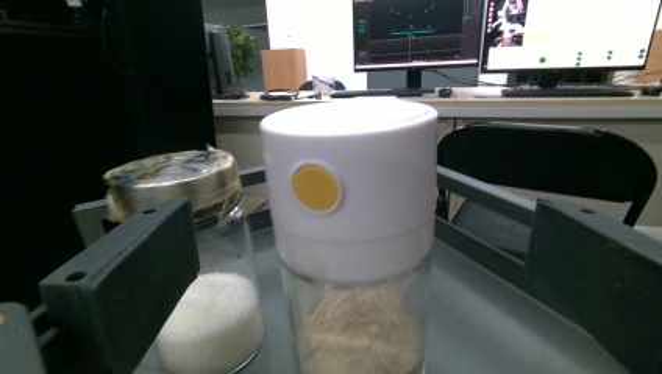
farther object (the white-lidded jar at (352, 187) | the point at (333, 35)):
the point at (333, 35)
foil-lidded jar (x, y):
(220, 310)
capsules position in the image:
not in the image
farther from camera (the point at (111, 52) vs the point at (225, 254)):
the point at (111, 52)
